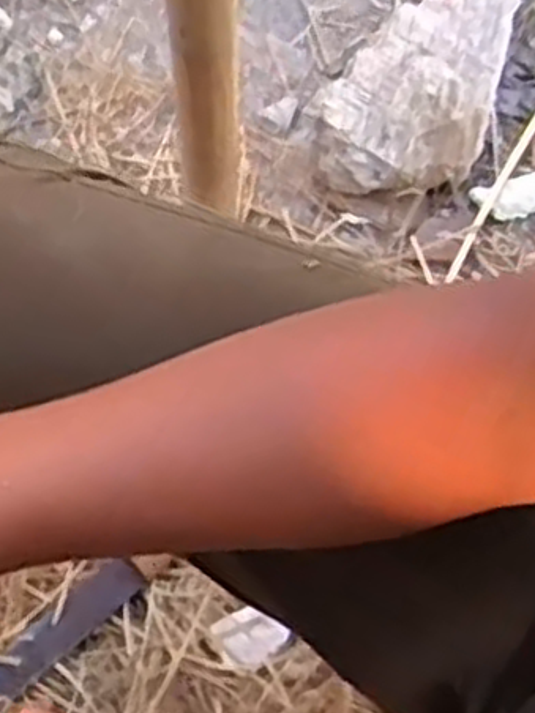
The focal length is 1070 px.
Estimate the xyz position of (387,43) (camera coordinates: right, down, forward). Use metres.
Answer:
(0.100, -0.263, 0.883)

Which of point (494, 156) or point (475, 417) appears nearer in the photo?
point (475, 417)

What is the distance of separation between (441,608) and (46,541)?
0.570 feet

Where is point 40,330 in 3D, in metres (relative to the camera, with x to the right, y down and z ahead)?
(-0.087, -0.011, 0.407)

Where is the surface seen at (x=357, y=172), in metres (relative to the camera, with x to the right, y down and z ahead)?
(0.073, -0.153, 0.878)

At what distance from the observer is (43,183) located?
41.7 centimetres

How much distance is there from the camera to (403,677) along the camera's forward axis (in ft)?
1.53

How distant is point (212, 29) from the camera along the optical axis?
630 millimetres

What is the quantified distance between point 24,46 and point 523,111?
1.524ft

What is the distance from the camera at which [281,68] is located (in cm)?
97.6

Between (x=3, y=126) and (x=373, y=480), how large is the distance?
69.9cm

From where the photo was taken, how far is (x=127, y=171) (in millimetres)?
927

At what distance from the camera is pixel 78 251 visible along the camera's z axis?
0.41 metres

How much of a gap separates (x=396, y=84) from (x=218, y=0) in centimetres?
30.4

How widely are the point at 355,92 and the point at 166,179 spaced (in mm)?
180

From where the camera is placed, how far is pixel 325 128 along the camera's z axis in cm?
87.1

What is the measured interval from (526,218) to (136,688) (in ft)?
1.60

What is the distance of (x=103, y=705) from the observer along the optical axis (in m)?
0.77

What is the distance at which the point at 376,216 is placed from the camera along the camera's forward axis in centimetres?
90.8
